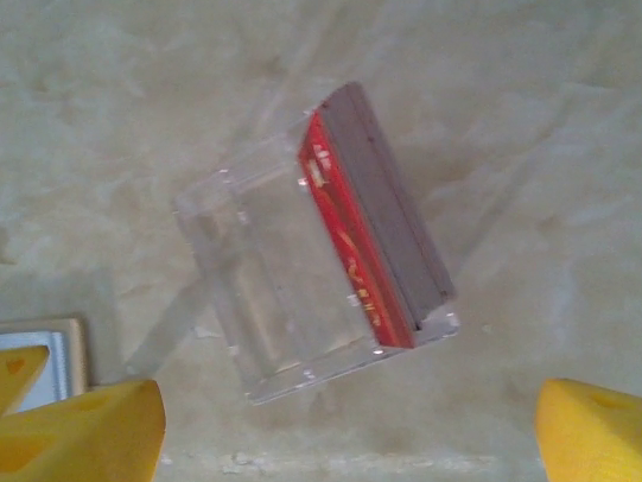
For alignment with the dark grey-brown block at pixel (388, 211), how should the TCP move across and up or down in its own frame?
right 1.4 cm and up 0.7 cm
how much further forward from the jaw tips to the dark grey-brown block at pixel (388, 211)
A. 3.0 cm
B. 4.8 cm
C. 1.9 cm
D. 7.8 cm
D
